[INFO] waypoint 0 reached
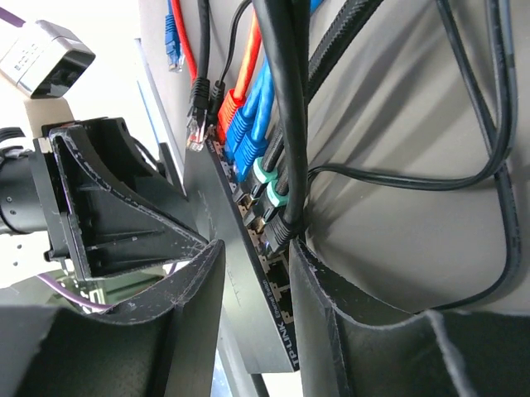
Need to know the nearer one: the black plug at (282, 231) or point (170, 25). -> The black plug at (282, 231) and point (170, 25) differ in depth, and the closer of them is the black plug at (282, 231).
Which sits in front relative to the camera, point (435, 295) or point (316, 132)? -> Comparing point (435, 295) with point (316, 132), the nearer to the camera is point (435, 295).
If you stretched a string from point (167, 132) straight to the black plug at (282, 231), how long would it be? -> From point (167, 132) to the black plug at (282, 231) it is 13.4 inches.
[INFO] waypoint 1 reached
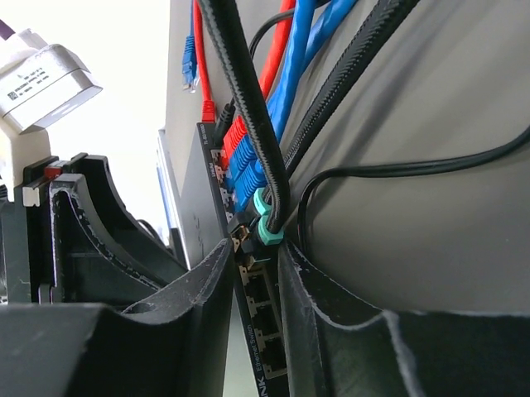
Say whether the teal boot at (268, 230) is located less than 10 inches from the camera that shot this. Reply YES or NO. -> YES.
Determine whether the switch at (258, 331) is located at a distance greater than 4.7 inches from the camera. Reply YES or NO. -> YES.
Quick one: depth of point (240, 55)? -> The depth of point (240, 55) is 2.8 inches.
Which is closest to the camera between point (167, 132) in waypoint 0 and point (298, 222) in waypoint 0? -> Looking at point (167, 132) in waypoint 0 and point (298, 222) in waypoint 0, what sits nearer the lens is point (298, 222) in waypoint 0.
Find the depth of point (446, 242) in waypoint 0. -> Along the camera's viewing axis, point (446, 242) in waypoint 0 is 3.4 inches out.
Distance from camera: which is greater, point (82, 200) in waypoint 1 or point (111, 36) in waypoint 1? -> Checking point (82, 200) in waypoint 1 against point (111, 36) in waypoint 1, the farther from the camera turns out to be point (111, 36) in waypoint 1.
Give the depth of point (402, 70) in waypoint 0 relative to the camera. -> Looking through the camera, point (402, 70) in waypoint 0 is about 3.4 inches away.
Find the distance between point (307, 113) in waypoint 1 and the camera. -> Looking through the camera, point (307, 113) in waypoint 1 is about 4.0 inches away.
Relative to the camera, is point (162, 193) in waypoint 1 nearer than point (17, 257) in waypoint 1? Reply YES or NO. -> NO.
